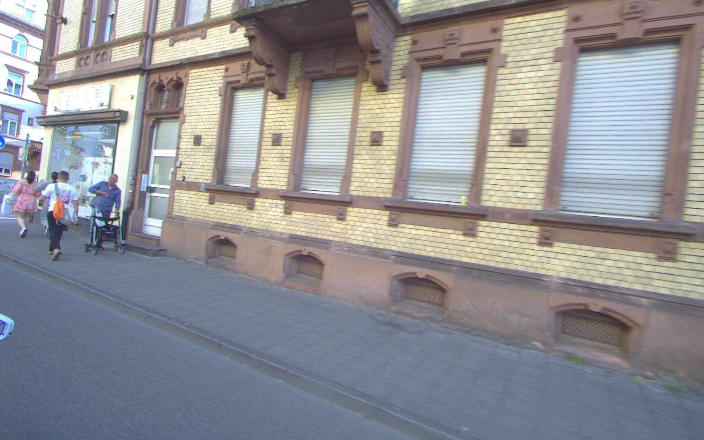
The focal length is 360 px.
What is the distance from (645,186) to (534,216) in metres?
1.30

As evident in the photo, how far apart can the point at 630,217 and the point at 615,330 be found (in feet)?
4.47

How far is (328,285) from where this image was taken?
248 inches

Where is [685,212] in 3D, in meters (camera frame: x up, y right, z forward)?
(0.19, 3.74, 4.08)

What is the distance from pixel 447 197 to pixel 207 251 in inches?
209

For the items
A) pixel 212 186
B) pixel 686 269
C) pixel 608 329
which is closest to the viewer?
pixel 686 269

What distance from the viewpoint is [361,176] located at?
622 cm

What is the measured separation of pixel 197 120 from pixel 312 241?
4355 mm

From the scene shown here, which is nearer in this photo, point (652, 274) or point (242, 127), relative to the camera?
point (652, 274)

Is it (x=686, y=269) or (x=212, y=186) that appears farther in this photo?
(x=212, y=186)

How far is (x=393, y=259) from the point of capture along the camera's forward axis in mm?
5818

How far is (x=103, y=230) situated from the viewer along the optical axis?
27.0 feet

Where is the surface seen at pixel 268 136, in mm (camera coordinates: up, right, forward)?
(1814, -1713, 7321)

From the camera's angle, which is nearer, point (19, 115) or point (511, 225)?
point (511, 225)

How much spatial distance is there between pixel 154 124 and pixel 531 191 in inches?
366

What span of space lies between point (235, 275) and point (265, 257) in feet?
2.84

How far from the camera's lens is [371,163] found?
20.1ft

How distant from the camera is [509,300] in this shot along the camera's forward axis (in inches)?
192

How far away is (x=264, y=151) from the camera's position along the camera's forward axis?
7.36 meters

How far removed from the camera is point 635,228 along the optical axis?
13.9 feet

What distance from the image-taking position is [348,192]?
20.8ft

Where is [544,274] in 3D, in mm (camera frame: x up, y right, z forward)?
(-566, 2526, 4785)

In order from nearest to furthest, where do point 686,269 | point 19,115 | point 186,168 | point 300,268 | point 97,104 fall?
point 686,269, point 300,268, point 186,168, point 97,104, point 19,115
